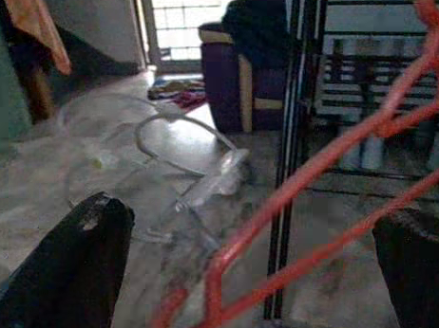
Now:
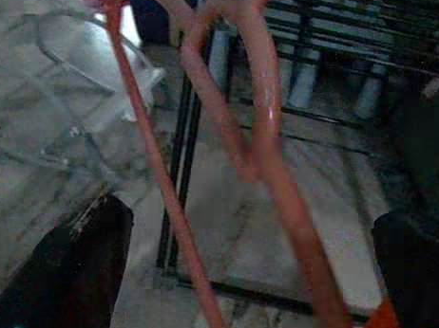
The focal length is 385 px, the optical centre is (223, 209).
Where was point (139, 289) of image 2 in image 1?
out of view
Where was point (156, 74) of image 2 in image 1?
[242, 153]
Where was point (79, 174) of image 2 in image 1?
[181, 245]
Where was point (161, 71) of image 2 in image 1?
[245, 151]
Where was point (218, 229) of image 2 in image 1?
[313, 285]
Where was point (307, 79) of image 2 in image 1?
[376, 142]
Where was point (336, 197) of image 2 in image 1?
hidden
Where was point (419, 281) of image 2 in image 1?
on the gripper
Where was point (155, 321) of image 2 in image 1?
out of view
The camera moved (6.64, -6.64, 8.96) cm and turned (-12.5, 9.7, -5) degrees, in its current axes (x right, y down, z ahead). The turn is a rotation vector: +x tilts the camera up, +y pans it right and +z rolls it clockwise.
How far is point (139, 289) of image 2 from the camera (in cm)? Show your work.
Same point in image 1: out of view, so can't triangulate
Estimated depth ≈ 84.8 cm
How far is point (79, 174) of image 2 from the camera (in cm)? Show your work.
Same point in image 1: (181, 245)
Lens distortion: small
With the camera's turn undone = (181, 245) rotated by (12.5, -9.7, 5) degrees = (113, 153)
Disparity in x = 113 - 79 = 34 px
Pixels from centre = 113 - 223 = -110 px
Depth = (focal length × move right - pixels from centre × move ahead) / disparity = (385 × 6.64 - (-110) × 8.96) / 34 = (2556.4 - (-985.6)) / 34 = 3542 / 34 = 104.2 cm
